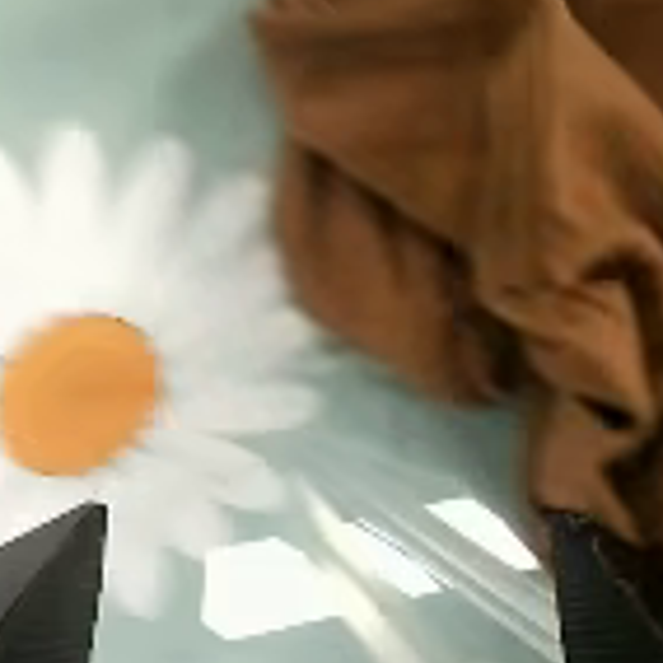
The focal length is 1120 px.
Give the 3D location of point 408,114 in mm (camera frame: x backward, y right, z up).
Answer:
(-272, 19, 52)

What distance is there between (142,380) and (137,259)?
2.8cm

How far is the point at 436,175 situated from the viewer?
0.908 feet

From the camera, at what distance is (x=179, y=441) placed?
26.7 centimetres

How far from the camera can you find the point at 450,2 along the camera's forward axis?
26.4 centimetres

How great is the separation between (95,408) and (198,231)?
4.7 cm

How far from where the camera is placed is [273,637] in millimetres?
293

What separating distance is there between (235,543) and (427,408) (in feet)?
0.21

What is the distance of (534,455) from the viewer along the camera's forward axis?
0.31 meters

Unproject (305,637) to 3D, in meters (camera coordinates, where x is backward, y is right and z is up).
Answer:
(-0.298, -0.007, -0.082)

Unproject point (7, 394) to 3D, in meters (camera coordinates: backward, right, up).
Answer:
(-0.244, -0.071, -0.014)

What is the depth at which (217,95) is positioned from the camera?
254 mm

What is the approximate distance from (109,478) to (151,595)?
3.4cm

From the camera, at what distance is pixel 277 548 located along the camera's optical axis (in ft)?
0.94

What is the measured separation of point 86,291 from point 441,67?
0.329ft

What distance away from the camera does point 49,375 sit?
0.25m

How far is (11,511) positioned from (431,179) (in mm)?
126

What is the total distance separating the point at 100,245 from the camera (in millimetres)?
248
